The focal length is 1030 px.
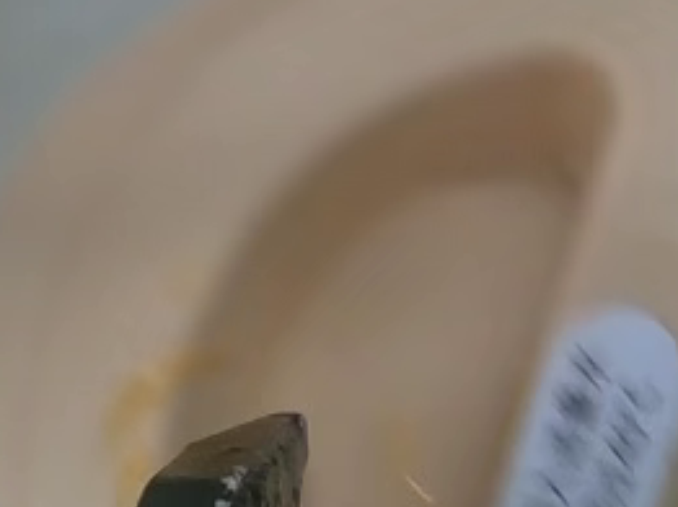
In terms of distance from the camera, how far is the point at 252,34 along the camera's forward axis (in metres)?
0.110

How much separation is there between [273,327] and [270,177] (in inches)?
0.66

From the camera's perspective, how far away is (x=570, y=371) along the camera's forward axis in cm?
8.1

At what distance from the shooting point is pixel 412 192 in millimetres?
112

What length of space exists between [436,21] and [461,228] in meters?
0.022

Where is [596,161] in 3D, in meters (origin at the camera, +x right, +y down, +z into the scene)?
(0.027, -0.010, 0.107)

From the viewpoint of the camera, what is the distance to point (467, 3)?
0.353 feet

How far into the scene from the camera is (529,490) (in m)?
0.080

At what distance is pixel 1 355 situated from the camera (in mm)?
114

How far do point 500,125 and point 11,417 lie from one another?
0.199 ft

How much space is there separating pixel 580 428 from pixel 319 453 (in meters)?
0.037

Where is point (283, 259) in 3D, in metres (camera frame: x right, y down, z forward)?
(-0.006, 0.001, 0.110)

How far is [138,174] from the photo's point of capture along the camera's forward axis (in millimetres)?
108

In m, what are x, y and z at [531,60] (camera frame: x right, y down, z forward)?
(0.019, -0.019, 0.104)

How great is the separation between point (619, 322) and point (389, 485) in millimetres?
34

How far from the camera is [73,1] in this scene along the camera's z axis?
0.130 meters

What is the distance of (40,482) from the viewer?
0.109m
